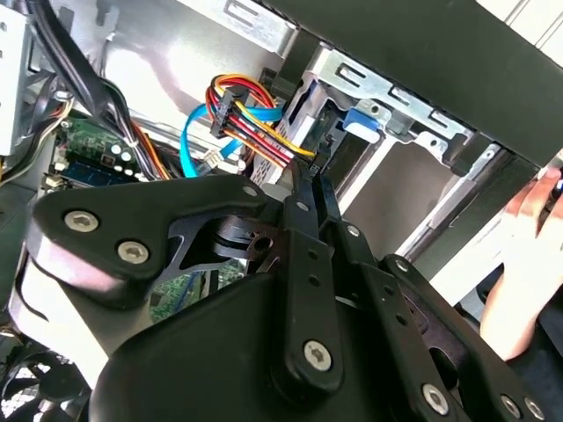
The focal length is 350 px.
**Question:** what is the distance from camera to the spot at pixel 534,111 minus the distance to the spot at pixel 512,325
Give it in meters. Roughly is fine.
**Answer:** Roughly -0.33 metres

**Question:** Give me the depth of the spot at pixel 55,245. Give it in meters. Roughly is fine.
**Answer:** Roughly 0.06 metres

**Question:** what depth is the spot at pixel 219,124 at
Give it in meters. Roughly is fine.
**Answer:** Roughly 0.15 metres

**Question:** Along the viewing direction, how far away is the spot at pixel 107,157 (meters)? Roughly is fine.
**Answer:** Roughly 0.30 metres

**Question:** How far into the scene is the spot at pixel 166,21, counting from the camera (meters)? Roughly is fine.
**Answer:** Roughly 0.27 metres

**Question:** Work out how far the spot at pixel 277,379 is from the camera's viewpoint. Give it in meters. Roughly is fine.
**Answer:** Roughly 0.06 metres

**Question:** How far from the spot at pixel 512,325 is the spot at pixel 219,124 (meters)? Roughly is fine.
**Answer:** Roughly 0.51 metres

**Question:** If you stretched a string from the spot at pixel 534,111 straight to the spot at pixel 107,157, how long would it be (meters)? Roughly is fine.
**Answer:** Roughly 0.30 metres

